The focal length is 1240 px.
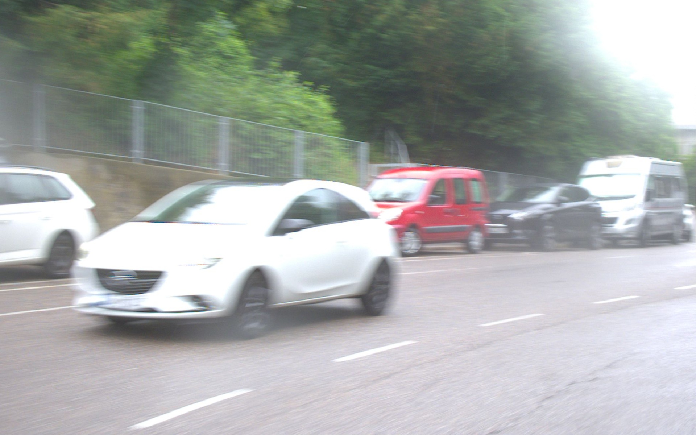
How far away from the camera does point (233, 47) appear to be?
107ft

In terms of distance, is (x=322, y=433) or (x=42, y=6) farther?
(x=42, y=6)

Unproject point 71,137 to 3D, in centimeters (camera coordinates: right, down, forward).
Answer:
(-516, -141, 2343)

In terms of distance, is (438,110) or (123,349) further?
(438,110)

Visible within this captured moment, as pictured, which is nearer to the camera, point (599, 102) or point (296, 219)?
point (296, 219)

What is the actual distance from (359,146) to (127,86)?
12.5 m

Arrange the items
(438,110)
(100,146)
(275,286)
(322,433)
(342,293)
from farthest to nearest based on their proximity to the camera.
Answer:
1. (438,110)
2. (100,146)
3. (342,293)
4. (275,286)
5. (322,433)

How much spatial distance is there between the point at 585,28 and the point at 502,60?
400cm

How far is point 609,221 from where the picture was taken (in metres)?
30.2

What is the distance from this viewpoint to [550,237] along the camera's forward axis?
27858 millimetres

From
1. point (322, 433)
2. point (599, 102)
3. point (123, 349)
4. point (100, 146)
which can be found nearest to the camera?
point (322, 433)

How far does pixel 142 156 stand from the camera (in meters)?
24.5

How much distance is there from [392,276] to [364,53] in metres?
22.8

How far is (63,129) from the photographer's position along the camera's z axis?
23.2 metres

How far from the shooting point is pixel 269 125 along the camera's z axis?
89.7 ft

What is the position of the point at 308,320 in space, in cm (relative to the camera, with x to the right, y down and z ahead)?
(-37, 107, 1244)

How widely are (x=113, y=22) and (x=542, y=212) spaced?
11.5m

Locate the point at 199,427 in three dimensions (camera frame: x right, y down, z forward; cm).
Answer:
(-86, 125, 733)

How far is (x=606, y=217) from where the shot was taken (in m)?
30.1

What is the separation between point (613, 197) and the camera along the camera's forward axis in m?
32.8

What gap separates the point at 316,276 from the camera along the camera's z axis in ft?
39.7

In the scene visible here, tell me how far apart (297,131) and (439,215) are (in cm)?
468

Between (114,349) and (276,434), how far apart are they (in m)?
3.46
